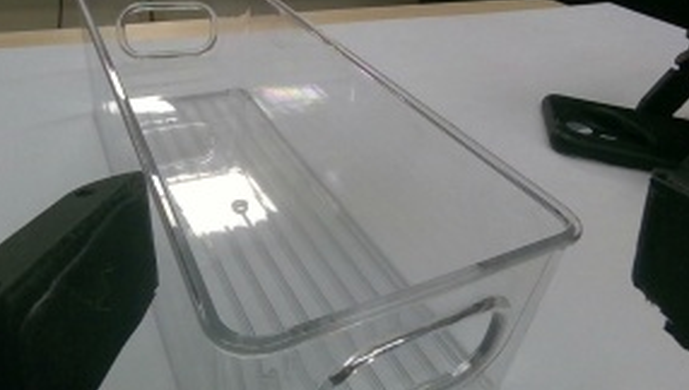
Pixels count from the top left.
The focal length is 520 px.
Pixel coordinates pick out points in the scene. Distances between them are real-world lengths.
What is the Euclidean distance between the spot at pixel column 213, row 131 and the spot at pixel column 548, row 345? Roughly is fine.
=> 205 mm
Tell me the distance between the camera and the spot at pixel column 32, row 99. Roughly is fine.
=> 308 mm
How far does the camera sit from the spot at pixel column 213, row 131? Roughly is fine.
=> 300 mm
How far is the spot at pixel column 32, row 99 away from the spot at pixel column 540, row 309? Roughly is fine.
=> 301 mm
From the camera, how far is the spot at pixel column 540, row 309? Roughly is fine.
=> 217 mm
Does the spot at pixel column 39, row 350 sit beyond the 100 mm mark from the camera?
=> nope
